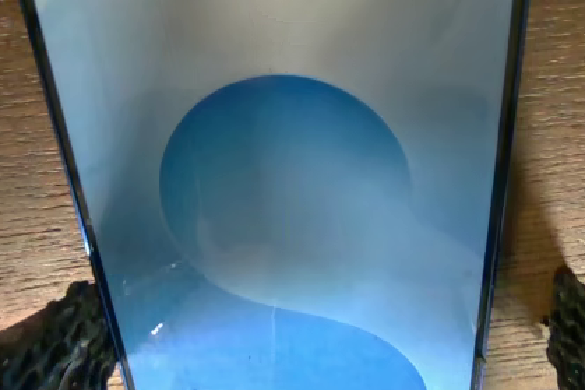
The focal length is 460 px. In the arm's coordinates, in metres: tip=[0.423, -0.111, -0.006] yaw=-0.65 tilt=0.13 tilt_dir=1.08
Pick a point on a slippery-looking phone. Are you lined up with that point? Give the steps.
Slippery-looking phone: pixel (277, 34)
Going straight down, the gripper lands at: (335, 307)
Gap right in the picture: about -0.010 m
Gap up in the picture: about 0.056 m
Picture right, in the arm's axes = (cos(yaw), sin(yaw)) = (cos(-0.65), sin(-0.65)) = (0.796, -0.605)
Picture up, in the arm's axes = (-sin(yaw), cos(yaw)) = (0.605, 0.796)
Move = gap right * picture right + gap up * picture up = -0.010 * (0.796, -0.605) + 0.056 * (0.605, 0.796) = (0.026, 0.051) m
Goal = tip + move = (0.423, -0.111) + (0.026, 0.051) = (0.449, -0.060) m
Length of the move = sqrt(0.026^2 + 0.051^2) = 0.057 m
Lined up (within 0.02 m)? 0.057 >= 0.02, so no
